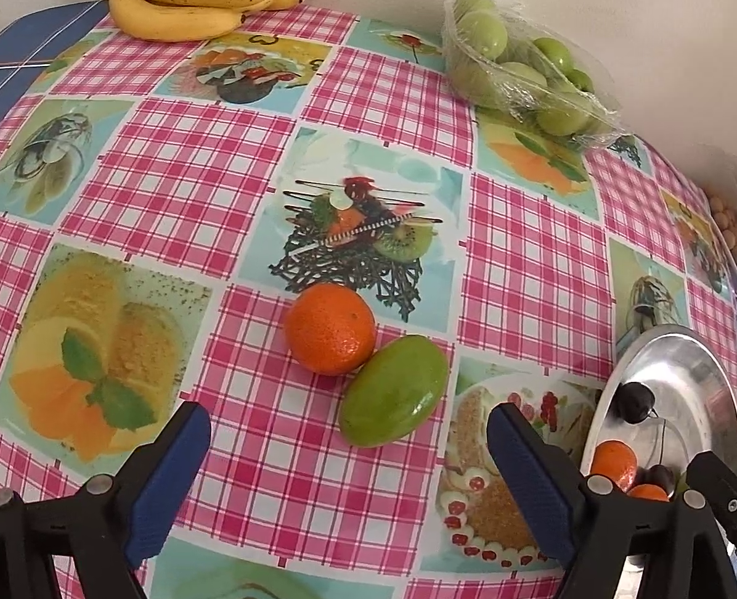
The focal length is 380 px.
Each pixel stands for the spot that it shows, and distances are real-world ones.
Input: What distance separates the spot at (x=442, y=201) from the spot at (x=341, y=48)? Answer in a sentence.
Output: The spot at (x=442, y=201) and the spot at (x=341, y=48) are 7.2 inches apart.
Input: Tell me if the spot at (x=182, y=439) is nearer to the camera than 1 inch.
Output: no
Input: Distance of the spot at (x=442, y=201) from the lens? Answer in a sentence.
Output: The distance from the camera to the spot at (x=442, y=201) is 9.1 inches.
